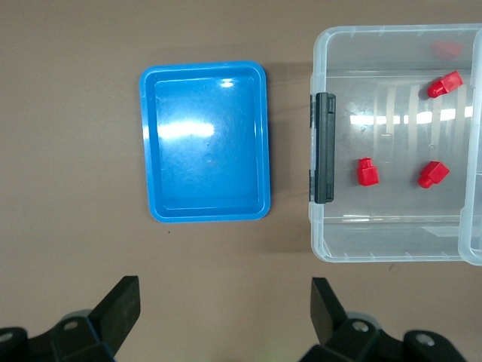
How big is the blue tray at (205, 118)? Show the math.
Actual size ≈ 32.4 cm
Opposite edges: (202, 64), (208, 220)
Size in the image = √((208 − 202)² + (220 − 64)²) = 156 px
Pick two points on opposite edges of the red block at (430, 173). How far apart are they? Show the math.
Actual size ≈ 4.0 cm
Opposite edges: (425, 168), (439, 182)
Size in the image = √((439 − 425)² + (182 − 168)²) = 20 px
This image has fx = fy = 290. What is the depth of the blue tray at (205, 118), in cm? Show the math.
Depth = focal length × actual size / size in the image = 290 × 32.4 / 156 = 60.2 cm
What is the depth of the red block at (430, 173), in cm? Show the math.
Depth = focal length × actual size / size in the image = 290 × 4.0 / 20 = 58.0 cm
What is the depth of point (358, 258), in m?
0.50
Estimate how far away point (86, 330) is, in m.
0.10
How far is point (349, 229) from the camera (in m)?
0.64
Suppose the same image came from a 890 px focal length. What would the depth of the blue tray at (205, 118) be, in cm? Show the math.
Depth = focal length × actual size / size in the image = 890 × 32.4 / 156 = 184.8 cm
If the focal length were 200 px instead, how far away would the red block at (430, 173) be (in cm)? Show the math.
Depth = focal length × actual size / size in the image = 200 × 4.0 / 20 = 40.0 cm
